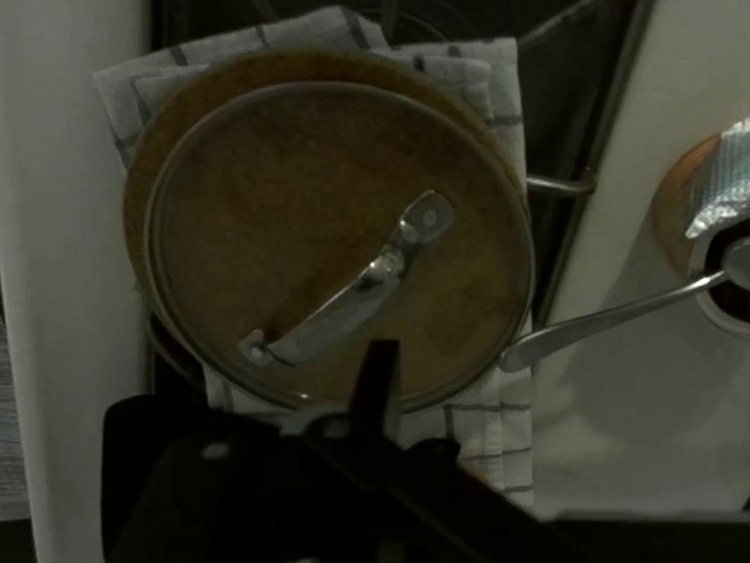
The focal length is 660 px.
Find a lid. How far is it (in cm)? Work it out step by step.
Position in the image: (293, 176)
Edges: (147, 245), (529, 242)
Size in pixels = √((529 - 147)² + (245 - 242)²) = 382 px
Actual size ≈ 16.3 cm
Distance from the camera = focal length · actual size / size in pixels = 660 · 16.3 / 382 = 28.2 cm
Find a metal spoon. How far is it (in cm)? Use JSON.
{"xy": [534, 345], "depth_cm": 31.8}
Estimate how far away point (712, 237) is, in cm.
28.1
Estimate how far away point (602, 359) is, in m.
0.38
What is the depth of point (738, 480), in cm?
42.9
